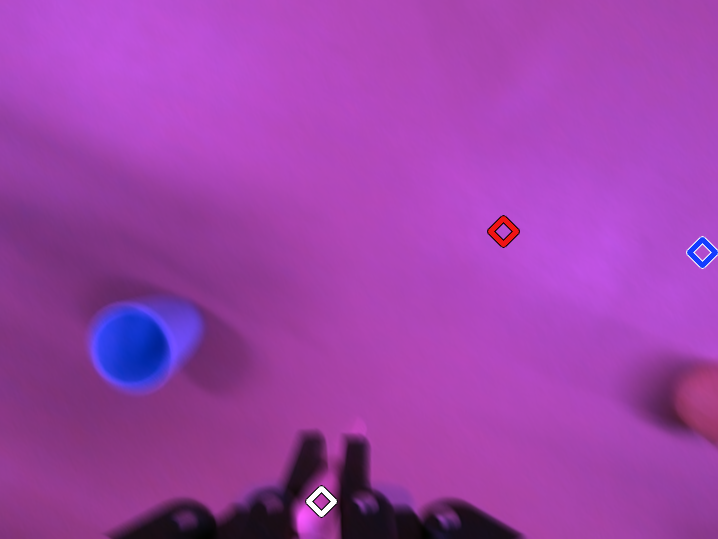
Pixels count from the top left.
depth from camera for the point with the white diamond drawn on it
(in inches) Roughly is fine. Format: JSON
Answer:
{"value_in": 5}
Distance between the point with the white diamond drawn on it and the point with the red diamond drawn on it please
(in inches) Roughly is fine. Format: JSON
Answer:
{"value_in": 17}
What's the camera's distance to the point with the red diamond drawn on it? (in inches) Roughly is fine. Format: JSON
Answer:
{"value_in": 20}
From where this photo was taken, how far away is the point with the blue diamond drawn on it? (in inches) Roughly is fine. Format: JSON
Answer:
{"value_in": 20}
